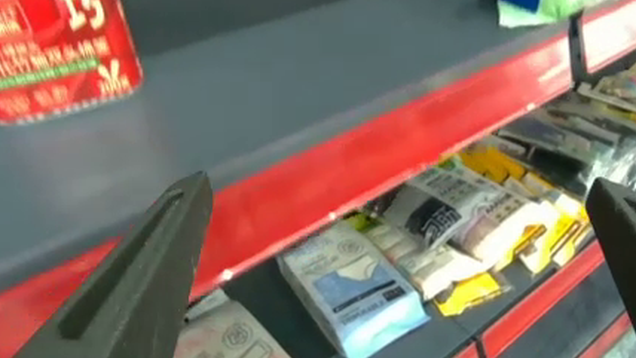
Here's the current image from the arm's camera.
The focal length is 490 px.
Question: How far is the spot at pixel (235, 230) from me, looking through this camera?
1. 24.0cm
2. 14.2cm
Answer: 1.

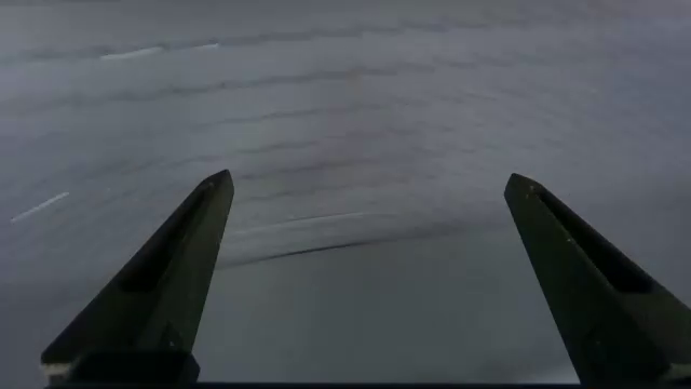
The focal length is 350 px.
Question: How far is the spot at pixel (344, 334) from me, looking through this camera?
1. 56.6cm
2. 31.0cm
Answer: 2.

